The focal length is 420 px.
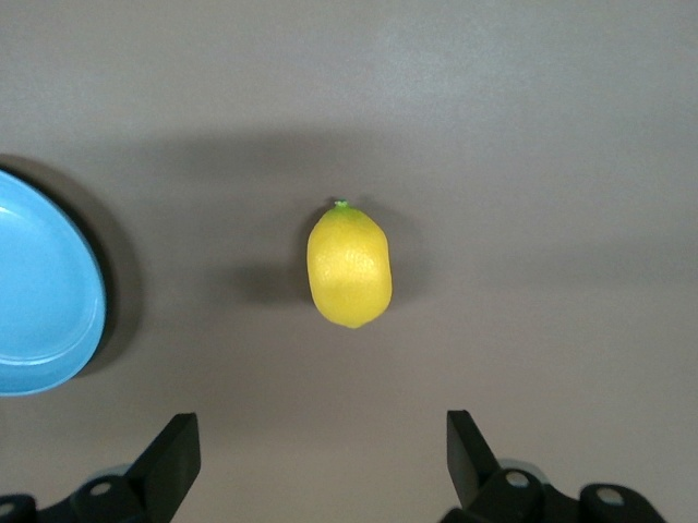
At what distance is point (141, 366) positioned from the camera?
0.37 meters

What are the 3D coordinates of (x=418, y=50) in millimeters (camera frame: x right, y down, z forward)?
(46, -145, 286)

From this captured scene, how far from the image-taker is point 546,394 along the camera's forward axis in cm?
37.2

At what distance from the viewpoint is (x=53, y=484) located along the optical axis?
0.42m

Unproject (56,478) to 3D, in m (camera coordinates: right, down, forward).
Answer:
(-0.294, 0.215, 0.416)

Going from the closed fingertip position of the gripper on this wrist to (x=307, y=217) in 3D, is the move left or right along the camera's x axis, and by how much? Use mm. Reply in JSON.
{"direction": "left", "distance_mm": 23}

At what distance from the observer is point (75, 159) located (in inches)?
12.36

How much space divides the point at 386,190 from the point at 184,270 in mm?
174

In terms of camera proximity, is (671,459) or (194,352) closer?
(194,352)

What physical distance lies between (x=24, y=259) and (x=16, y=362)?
9.4cm

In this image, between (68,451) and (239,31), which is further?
(68,451)

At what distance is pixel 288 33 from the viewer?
0.28m

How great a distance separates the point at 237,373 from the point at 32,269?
18.4 centimetres

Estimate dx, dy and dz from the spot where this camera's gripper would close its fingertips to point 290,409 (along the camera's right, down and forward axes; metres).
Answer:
(-0.044, 0.073, 0.219)

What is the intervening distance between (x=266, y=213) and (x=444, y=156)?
5.51 inches

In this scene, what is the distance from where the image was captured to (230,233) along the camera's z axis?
1.085 ft

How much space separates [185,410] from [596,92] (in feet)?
1.38

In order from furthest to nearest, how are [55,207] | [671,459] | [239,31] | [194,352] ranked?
[671,459] > [194,352] > [55,207] > [239,31]

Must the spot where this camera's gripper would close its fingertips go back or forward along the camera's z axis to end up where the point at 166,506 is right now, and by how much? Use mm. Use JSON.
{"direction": "back", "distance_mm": 42}

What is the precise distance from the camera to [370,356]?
1.192 feet

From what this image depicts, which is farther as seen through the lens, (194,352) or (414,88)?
(194,352)

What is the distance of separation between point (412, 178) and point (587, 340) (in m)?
0.20

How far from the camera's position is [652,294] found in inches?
13.37

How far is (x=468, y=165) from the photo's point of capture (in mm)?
310

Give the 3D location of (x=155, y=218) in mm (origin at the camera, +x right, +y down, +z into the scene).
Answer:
(-153, -35, 328)

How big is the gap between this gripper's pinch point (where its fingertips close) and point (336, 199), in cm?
19.0

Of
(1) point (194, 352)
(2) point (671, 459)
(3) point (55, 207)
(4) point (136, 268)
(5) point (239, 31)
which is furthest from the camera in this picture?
(2) point (671, 459)
